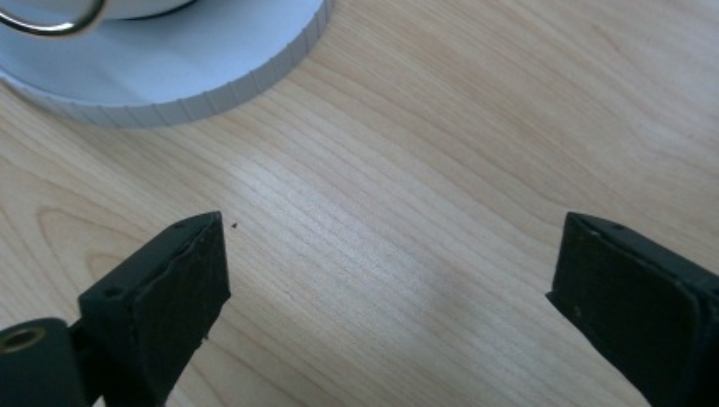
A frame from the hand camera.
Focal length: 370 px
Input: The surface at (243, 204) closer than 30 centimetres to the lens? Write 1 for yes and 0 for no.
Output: 1
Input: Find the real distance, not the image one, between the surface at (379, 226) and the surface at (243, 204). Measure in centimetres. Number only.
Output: 5.4
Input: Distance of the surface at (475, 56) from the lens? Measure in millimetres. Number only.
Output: 175
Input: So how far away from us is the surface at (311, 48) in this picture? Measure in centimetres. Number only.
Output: 17.0
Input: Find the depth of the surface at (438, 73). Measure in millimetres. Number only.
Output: 171
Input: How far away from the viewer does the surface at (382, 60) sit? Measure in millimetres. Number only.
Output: 171
